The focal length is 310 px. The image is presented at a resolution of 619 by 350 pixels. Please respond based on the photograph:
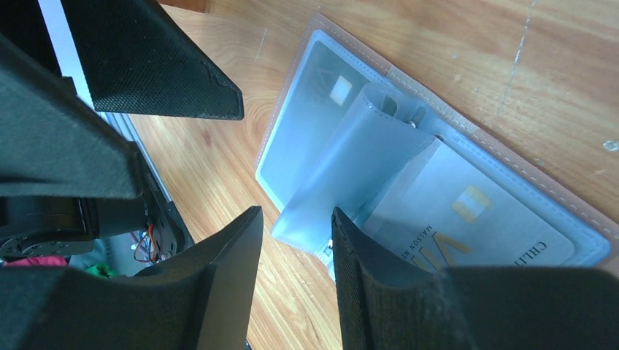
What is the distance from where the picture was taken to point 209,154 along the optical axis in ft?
0.882

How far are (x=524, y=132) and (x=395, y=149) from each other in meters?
0.040

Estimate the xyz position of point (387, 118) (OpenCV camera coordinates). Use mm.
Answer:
(27, -19, 107)

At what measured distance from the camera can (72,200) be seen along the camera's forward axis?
32.5 cm

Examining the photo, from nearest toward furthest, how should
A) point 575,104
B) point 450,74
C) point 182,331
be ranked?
point 182,331
point 575,104
point 450,74

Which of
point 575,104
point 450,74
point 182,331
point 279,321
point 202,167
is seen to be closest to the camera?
point 182,331

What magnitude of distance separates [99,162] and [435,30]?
0.117 meters

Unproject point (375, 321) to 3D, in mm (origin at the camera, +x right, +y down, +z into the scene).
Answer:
(11, 25, 52)

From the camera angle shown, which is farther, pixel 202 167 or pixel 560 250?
pixel 202 167

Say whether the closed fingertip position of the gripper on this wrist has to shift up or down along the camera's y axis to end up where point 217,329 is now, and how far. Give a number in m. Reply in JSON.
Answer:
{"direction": "down", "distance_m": 0.019}

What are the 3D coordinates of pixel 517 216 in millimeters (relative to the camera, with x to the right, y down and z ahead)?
(65, 13, 95)

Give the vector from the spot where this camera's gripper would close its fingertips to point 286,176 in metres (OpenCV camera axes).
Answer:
(-0.005, -0.018, 0.024)

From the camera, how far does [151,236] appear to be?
37.2cm

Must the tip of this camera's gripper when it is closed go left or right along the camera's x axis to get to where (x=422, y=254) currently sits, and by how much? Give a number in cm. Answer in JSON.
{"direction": "right", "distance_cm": 5.0}

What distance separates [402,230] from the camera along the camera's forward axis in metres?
0.124

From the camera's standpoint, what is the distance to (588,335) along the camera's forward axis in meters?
0.029

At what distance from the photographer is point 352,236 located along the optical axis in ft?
0.336

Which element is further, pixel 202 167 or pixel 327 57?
pixel 202 167

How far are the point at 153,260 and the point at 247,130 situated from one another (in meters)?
0.274

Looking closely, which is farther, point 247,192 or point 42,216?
point 42,216

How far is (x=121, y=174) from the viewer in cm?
7.4

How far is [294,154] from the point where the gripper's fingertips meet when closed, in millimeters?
33

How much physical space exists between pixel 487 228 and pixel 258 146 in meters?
0.148

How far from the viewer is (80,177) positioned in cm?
7.5

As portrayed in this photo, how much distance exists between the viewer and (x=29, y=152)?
0.073 metres

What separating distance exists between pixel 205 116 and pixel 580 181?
0.435ft
